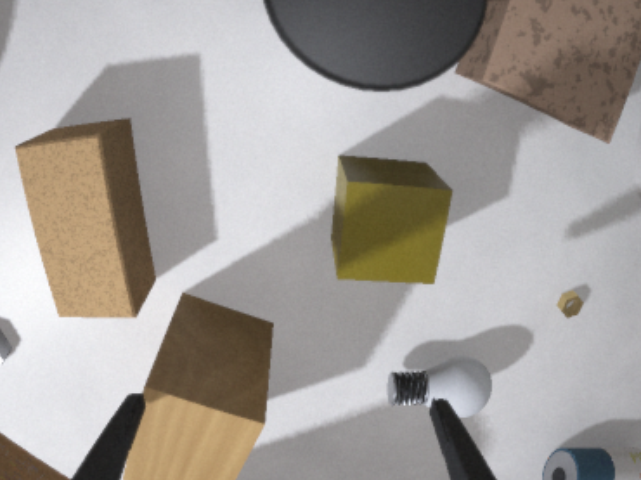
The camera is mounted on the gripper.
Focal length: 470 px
**Question:** Needed: the hand-frame displacement taking the fingertips to the cube at column 388, row 220.
**Answer:** Right: 2.8 cm, up: 4.7 cm, forward: 2.2 cm

**Question:** Gripper aimed at the block at column 201, row 402, within 5 cm? (Y/N)
**Answer:** Y

**Question:** Left or right: which way must the jaws travel to line up with the box at column 89, row 217?
**Answer:** Left

**Question:** The bulb at column 447, row 383 vs the nut at column 572, row 307, closer to tool tip?
**Answer:** The bulb

**Question:** What is the depth gap between the gripper fingertips and the box at column 89, row 217, along the approach direction only?
**Answer:** 2.6 cm

**Question:** Tell me if the box at column 567, row 7 is further right than the fingers. (Y/N)
**Answer:** Y

